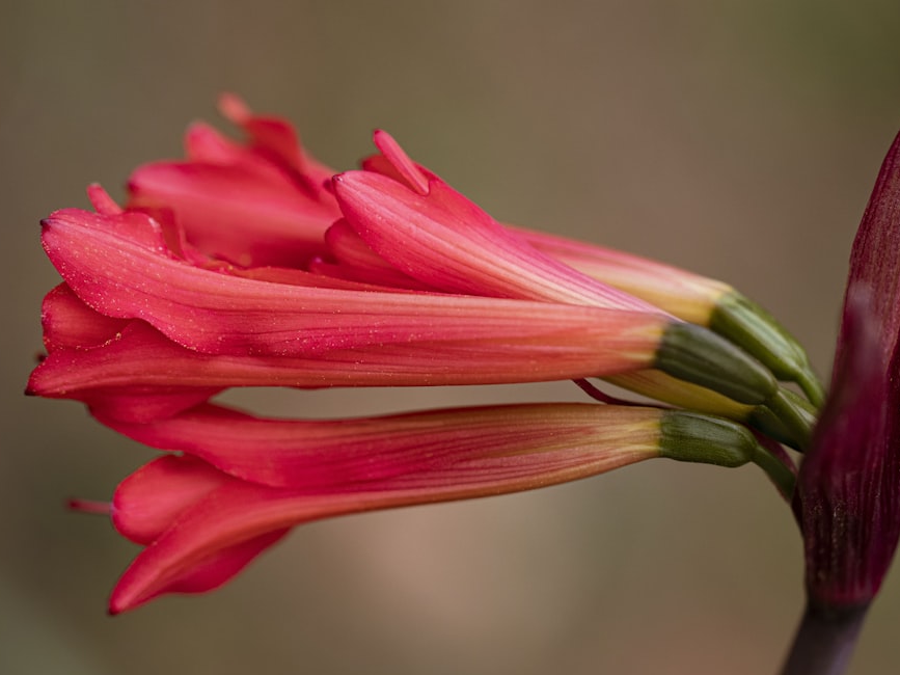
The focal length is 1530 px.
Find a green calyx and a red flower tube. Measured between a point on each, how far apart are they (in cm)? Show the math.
Green calyx: pixel (733, 378), depth ≈ 9.4 cm
Red flower tube: pixel (371, 471), depth ≈ 9.7 cm
Difference in the image plane ≈ 2.3 cm
Depth difference = 9.7 − 9.4 = 0.3 cm
Distance = √(difference in the image plane² + depth difference²) = √(2.3² + 0.3²) = 2.3 cm
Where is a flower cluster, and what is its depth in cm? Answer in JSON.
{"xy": [377, 321], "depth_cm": 9.2}
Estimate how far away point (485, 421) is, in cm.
9.7
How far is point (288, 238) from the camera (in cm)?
10.7
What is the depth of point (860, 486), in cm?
9.0
